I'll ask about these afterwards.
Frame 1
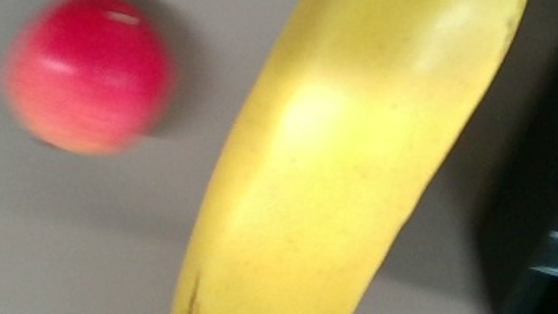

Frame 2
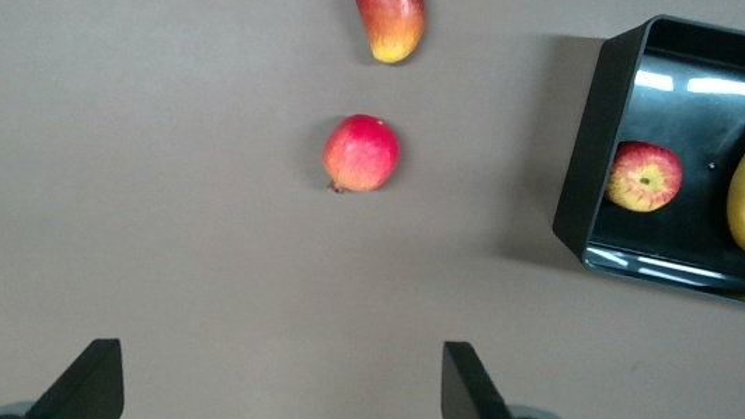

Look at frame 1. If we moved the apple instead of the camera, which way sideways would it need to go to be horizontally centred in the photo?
Right
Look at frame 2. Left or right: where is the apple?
Right
